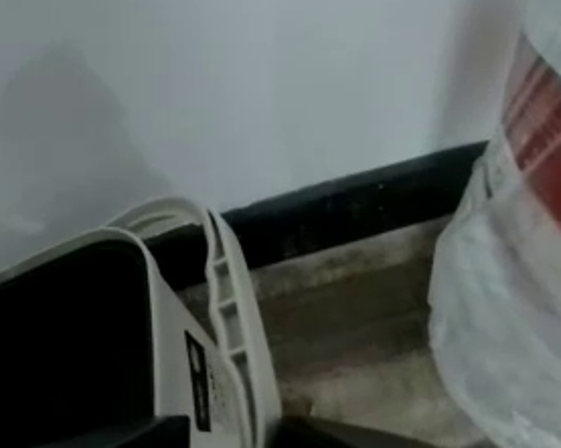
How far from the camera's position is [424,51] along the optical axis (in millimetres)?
235

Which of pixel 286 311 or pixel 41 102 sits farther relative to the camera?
pixel 286 311

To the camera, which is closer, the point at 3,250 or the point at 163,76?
the point at 163,76

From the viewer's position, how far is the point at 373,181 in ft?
1.05

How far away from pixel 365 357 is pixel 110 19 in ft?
1.21

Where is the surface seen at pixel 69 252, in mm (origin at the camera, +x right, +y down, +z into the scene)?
(-150, 17, 184)

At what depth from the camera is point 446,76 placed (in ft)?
0.84

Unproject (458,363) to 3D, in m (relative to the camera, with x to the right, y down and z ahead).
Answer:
(0.151, 0.109, 0.224)

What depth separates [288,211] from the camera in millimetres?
326

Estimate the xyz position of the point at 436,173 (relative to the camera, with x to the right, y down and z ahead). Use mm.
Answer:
(172, -58, 328)

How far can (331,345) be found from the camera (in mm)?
315

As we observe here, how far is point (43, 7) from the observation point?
142mm

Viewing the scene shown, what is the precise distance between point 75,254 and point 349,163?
25.8 centimetres

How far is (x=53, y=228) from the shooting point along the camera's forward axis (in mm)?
264

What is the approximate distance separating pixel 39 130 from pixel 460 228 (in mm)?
341

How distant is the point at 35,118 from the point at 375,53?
271mm

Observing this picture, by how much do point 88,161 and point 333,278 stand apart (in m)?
0.29

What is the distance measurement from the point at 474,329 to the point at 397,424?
0.13 meters

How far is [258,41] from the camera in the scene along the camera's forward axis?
0.20m

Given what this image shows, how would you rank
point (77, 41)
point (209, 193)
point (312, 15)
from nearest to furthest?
point (77, 41) → point (312, 15) → point (209, 193)

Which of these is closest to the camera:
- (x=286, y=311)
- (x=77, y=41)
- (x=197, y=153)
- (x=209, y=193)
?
(x=77, y=41)

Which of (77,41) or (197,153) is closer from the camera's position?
(77,41)

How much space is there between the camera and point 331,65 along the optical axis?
231 mm
